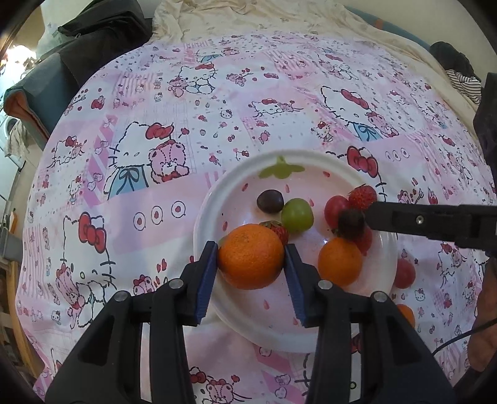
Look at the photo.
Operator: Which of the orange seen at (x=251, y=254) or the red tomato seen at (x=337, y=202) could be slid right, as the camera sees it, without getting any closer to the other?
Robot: the red tomato
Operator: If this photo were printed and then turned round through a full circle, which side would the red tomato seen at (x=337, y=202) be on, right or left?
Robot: right
